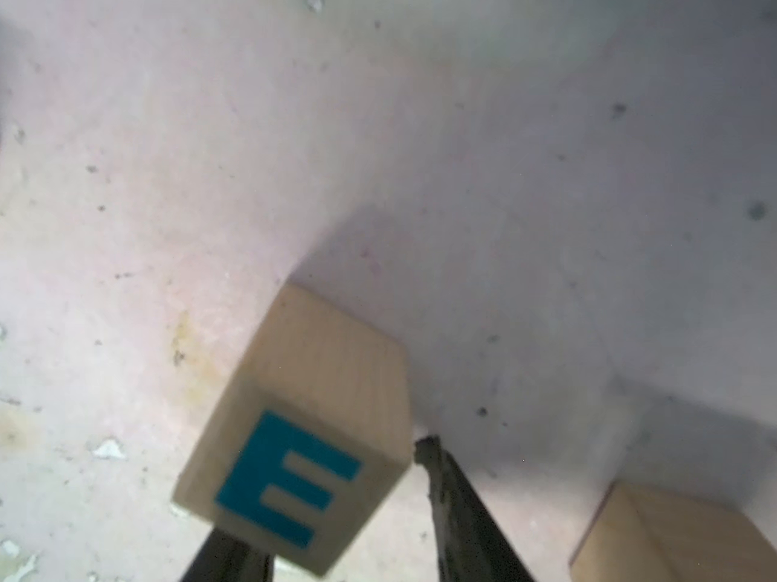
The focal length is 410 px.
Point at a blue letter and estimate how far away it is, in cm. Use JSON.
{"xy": [257, 471], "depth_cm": 6.0}
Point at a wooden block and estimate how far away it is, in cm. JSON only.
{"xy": [301, 456], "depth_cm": 5.9}
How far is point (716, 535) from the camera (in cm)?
8.1
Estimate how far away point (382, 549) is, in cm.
9.9
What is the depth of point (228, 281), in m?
0.08
